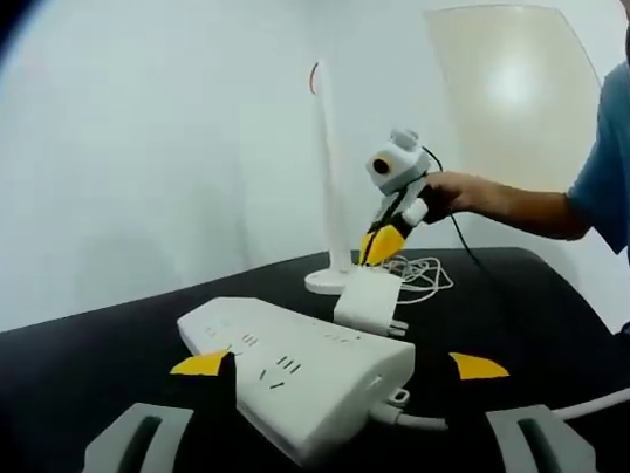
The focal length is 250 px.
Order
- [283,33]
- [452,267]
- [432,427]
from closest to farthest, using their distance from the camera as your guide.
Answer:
[432,427], [452,267], [283,33]

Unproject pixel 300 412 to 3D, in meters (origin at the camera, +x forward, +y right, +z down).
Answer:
(0.087, -0.008, 0.076)

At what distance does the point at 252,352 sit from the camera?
0.14 meters

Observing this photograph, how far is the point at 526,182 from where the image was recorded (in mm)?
535

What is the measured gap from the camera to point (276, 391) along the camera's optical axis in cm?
10.2

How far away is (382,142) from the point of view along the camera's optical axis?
791mm

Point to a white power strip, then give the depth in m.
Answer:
(299, 370), 0.115 m

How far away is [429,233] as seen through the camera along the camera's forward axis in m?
0.74

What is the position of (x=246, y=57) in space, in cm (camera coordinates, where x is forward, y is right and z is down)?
(62.4, -23.6, -57.1)

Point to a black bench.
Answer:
(101,354)

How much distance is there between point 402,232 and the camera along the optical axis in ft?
0.87

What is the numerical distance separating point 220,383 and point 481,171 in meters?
0.81

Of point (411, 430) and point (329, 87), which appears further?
point (329, 87)

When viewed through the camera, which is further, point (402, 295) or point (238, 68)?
point (238, 68)

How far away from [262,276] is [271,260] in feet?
0.58

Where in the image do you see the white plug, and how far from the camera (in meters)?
(368,300), 0.214 meters

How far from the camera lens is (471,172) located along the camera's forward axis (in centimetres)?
63.8

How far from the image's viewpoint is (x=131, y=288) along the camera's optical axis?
38.7 centimetres

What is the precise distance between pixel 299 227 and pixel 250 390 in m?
0.72

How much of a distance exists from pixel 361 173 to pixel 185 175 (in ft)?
1.91
